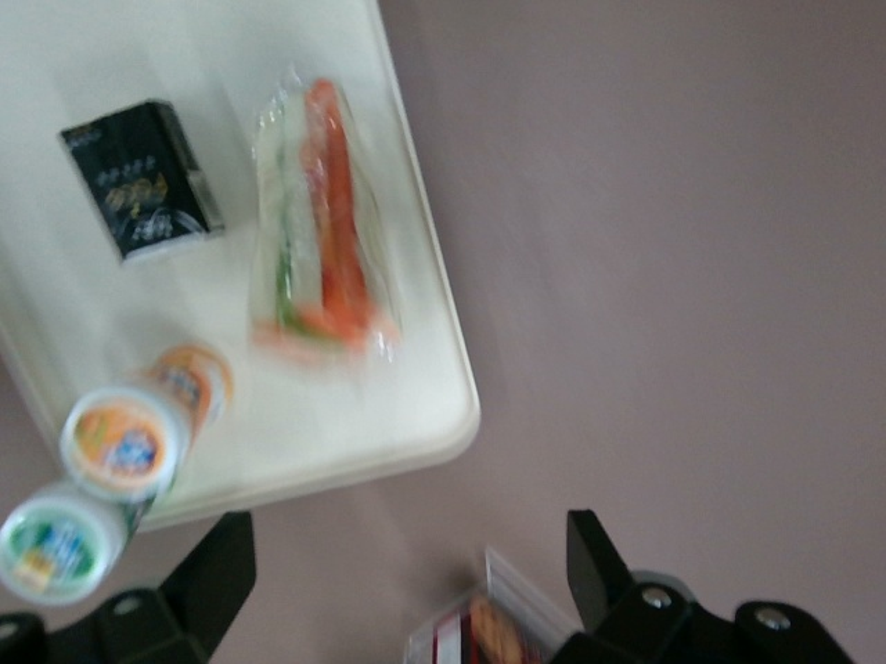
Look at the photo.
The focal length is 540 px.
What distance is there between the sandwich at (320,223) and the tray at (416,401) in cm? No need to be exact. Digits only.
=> 13
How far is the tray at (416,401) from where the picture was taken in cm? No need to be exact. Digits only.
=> 34
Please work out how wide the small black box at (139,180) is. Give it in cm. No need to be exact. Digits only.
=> 6
